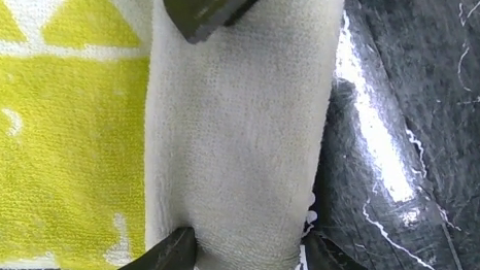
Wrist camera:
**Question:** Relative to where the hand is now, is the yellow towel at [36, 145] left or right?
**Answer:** Left

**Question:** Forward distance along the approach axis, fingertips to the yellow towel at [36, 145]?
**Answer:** 1.7 cm

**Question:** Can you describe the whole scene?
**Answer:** A close-up view shows terry-like fabric, with a yellow and white patterned part on the left and a plain off-white strip in the middle. On the right is a shiny dark surface with white veins. Dark parts, probably of a gripper, show at the bottom edge, and another dark object pokes in at the top.

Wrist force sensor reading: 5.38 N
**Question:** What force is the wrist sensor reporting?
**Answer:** The wrist sensor is reporting 5.38 N.

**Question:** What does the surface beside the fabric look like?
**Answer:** It is a dark, glossy surface with pale, marble-like veins and a bright reflection.

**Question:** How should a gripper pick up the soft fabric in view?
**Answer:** Pinch a fold of the cloth gently and lift it slowly so it doesn't slip or snag.

